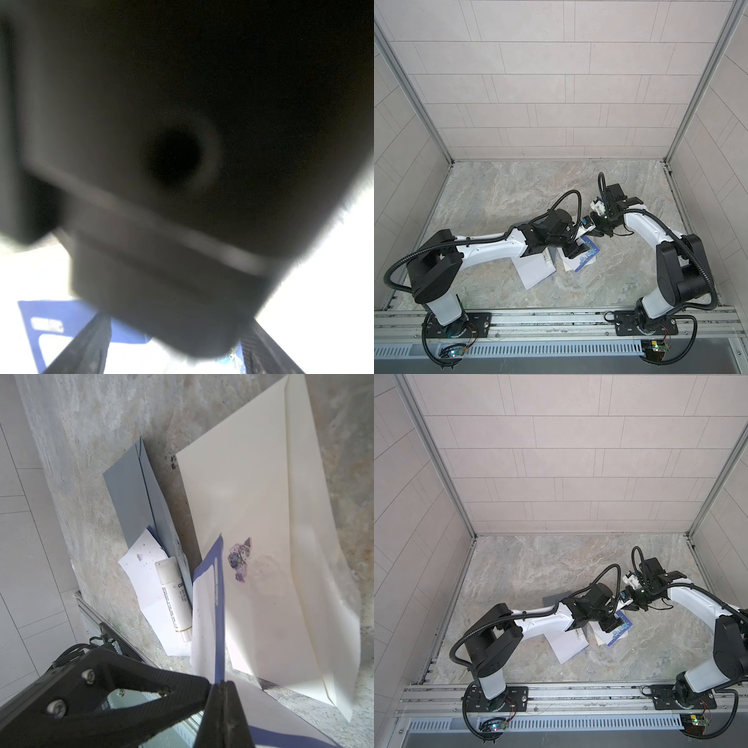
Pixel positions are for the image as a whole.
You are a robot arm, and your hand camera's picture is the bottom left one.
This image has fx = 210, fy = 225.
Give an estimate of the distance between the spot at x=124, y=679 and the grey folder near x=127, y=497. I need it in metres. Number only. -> 0.233
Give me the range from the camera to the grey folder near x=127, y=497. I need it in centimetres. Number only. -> 30.2
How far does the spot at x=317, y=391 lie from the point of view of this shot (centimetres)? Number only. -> 11.1
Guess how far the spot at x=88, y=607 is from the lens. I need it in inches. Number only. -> 26.8
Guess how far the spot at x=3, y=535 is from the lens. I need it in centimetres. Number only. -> 63.3
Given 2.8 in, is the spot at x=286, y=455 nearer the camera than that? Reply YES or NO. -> NO
